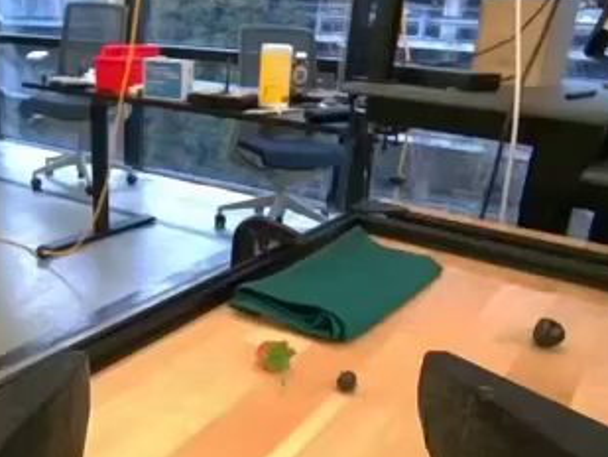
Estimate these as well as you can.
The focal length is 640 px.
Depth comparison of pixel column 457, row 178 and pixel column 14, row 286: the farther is pixel column 457, row 178.
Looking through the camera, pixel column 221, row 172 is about 3.8 m away.
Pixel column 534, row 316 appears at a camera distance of 0.6 m.
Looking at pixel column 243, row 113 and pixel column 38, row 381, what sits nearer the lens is pixel column 38, row 381.
